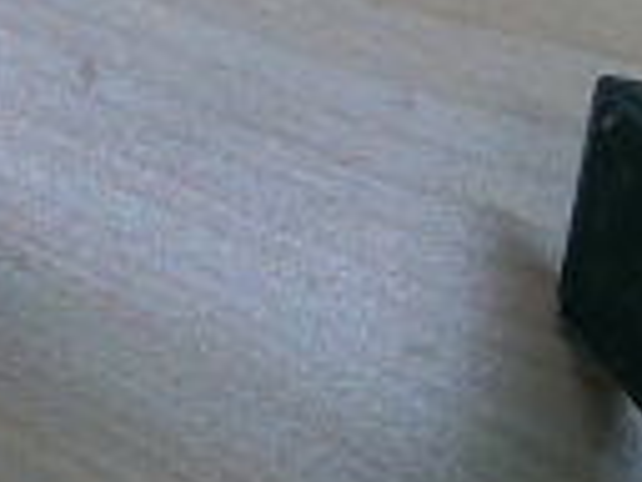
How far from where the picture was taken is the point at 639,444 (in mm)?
107

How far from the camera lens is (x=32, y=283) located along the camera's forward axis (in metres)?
0.102

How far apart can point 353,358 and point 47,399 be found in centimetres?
2.8

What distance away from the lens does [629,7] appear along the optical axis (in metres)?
0.125

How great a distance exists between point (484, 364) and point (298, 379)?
0.017 metres

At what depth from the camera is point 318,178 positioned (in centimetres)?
11.1

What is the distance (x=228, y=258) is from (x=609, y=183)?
0.036 metres

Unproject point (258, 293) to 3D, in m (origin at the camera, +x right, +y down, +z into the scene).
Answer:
(-0.006, 0.005, 0.106)

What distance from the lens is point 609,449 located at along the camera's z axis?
0.106 m

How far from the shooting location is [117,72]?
0.112m

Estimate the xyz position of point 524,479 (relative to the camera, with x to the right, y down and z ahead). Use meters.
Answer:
(0.017, 0.021, 0.104)

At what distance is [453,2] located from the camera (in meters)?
0.121

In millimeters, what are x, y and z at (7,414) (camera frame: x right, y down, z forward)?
(-28, 16, 98)

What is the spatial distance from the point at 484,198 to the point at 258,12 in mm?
30

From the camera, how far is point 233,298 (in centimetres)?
10.5

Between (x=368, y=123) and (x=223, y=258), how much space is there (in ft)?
0.070

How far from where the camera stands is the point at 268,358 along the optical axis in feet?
0.341
